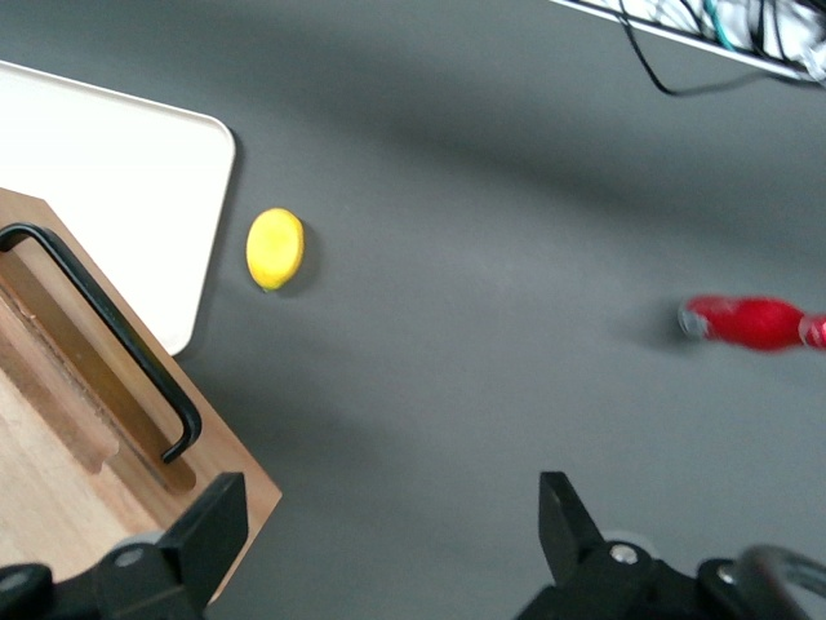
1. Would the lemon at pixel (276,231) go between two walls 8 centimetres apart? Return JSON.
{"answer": true}
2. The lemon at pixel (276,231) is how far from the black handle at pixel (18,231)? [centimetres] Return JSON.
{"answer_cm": 24.9}
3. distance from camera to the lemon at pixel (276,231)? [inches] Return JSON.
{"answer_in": 20.4}
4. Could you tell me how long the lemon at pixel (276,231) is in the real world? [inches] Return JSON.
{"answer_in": 3.3}
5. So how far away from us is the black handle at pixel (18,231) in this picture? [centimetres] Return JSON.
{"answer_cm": 28.7}
